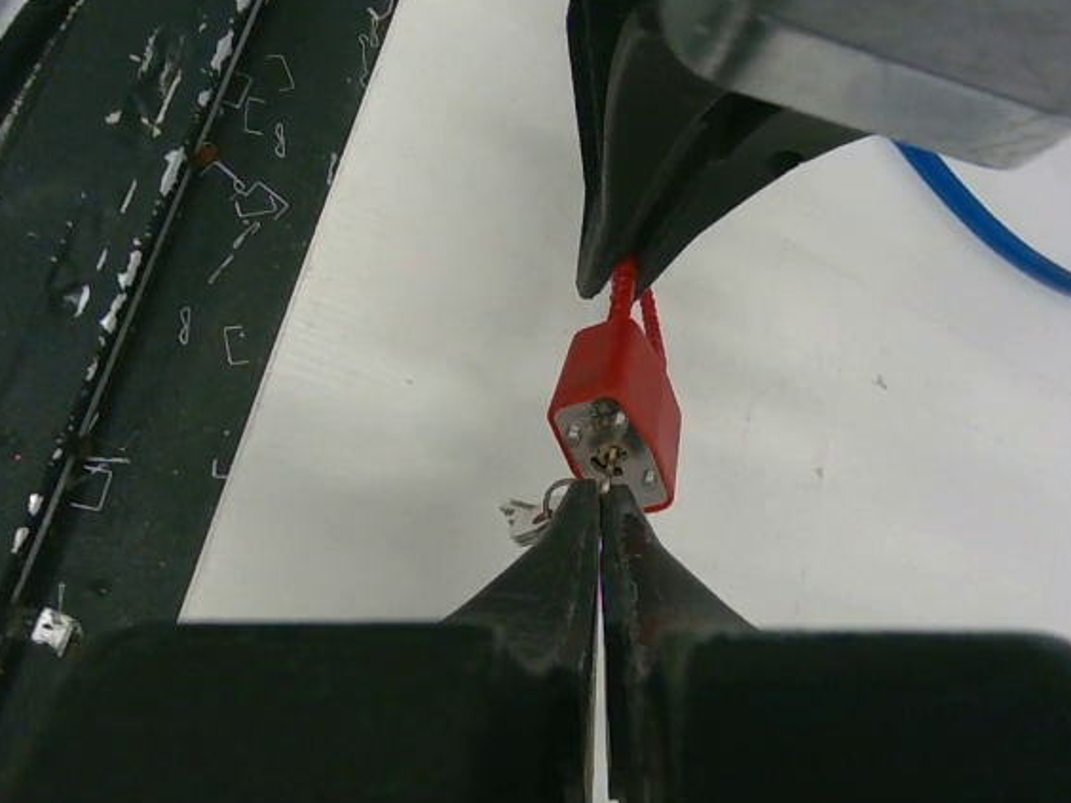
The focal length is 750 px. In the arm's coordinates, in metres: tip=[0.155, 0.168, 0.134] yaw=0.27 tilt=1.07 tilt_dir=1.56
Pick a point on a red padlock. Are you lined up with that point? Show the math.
Red padlock: pixel (612, 412)
Spot straight below the gripper: (438, 506)
Error right in the image ≈ 0.002 m
Error up in the image ≈ 0.018 m
Image right, in the arm's axes = (cos(yaw), sin(yaw)) = (cos(0.27), sin(0.27)) = (0.964, 0.267)
Image up, in the arm's axes = (-sin(yaw), cos(yaw)) = (-0.267, 0.964)
Move = error right · image right + error up · image up = 0.002 · (0.964, 0.267) + 0.018 · (-0.267, 0.964) = (-0.003, 0.018) m
Goal = tip + move = (0.155, 0.168) + (-0.003, 0.018) = (0.152, 0.186) m
Distance to move = √((-0.003)² + 0.018²) = 0.018 m
Lined up (within 0.02 m)? 0.018 < 0.02, so yes
